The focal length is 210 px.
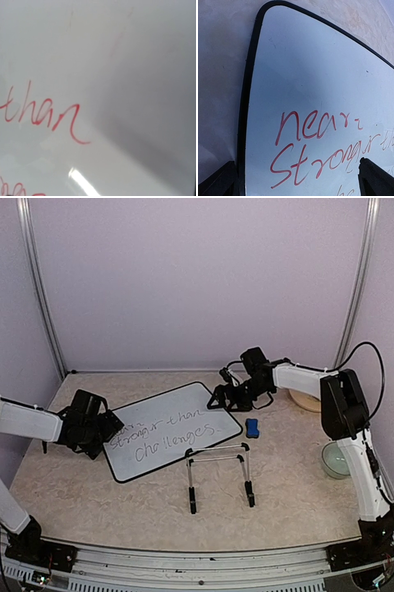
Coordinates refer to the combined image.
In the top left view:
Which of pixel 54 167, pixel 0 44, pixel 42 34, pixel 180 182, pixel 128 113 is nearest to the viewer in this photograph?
pixel 180 182

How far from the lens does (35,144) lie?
17.0 centimetres

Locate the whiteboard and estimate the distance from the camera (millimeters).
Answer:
[101,49], 137 millimeters

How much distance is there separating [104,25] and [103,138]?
2.97 inches

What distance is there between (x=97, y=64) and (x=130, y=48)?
0.083 feet

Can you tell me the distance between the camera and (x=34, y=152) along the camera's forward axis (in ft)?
0.559

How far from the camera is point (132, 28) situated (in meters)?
0.125

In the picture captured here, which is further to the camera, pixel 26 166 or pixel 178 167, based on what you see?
pixel 26 166

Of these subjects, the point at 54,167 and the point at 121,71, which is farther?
the point at 54,167

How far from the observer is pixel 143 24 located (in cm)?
12.0

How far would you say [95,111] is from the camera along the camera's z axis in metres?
0.135

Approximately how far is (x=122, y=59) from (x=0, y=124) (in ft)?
0.501

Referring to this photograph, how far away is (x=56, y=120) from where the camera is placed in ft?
0.511

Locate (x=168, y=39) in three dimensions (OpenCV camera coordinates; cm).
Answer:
(3.9, -3.3, 11.0)

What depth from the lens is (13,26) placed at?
0.210m

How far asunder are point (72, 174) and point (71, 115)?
0.042 m

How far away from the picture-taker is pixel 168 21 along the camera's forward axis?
11.1 cm

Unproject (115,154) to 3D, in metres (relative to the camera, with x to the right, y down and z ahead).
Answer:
(0.011, 0.034, 0.125)
